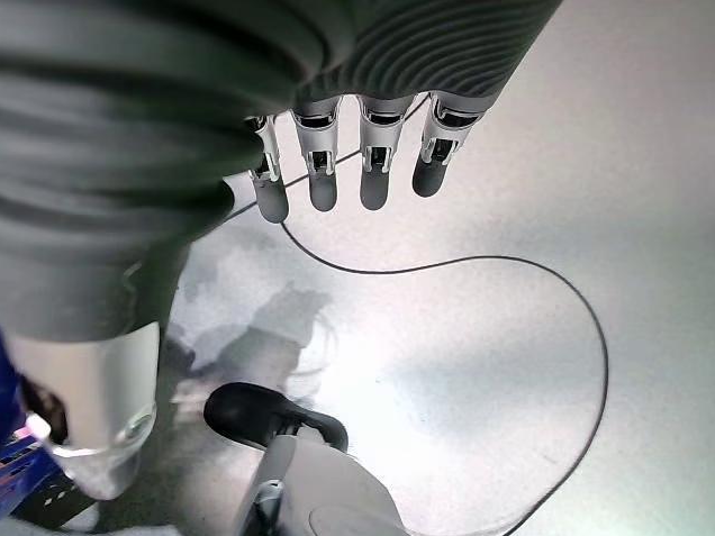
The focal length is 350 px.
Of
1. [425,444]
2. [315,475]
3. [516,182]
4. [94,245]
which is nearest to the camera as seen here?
[94,245]

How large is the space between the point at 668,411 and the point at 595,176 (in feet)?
1.202

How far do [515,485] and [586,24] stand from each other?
0.785 metres

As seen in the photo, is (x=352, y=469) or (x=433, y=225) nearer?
(x=352, y=469)

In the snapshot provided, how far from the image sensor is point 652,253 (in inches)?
23.10

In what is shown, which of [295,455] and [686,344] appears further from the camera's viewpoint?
[686,344]

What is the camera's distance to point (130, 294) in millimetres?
64

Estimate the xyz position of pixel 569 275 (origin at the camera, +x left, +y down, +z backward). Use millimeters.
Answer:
(-321, 13, -559)

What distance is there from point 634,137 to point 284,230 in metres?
0.597

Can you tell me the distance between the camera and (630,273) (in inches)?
22.56

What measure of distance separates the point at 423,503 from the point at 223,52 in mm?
538

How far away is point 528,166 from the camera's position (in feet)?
1.935

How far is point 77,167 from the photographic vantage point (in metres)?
0.043

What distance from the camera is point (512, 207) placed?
0.571 m

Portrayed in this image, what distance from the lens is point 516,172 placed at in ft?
1.919

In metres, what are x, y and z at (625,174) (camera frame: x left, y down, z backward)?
(-0.434, -0.150, -0.609)

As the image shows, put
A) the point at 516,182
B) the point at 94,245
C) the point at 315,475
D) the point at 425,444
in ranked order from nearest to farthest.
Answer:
the point at 94,245
the point at 315,475
the point at 425,444
the point at 516,182

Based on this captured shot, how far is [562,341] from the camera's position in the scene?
531 mm

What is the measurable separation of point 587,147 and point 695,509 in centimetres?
55.5

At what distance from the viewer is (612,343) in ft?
1.766

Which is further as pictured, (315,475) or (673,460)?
(673,460)

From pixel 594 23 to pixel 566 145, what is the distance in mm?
274

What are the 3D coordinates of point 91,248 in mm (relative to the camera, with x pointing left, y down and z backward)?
(39, -3, -50)
